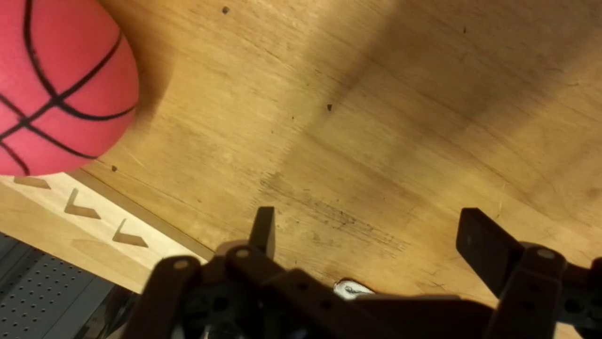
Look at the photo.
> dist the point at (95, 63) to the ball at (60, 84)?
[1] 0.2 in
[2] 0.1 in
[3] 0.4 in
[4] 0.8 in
4
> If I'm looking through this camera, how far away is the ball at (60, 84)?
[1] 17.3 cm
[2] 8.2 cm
1
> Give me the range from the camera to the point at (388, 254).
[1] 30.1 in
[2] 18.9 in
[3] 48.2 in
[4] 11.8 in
4
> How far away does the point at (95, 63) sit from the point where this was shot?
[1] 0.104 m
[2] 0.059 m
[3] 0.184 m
3
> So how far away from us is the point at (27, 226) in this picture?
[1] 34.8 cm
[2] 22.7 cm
1
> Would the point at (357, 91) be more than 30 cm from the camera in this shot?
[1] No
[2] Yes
1
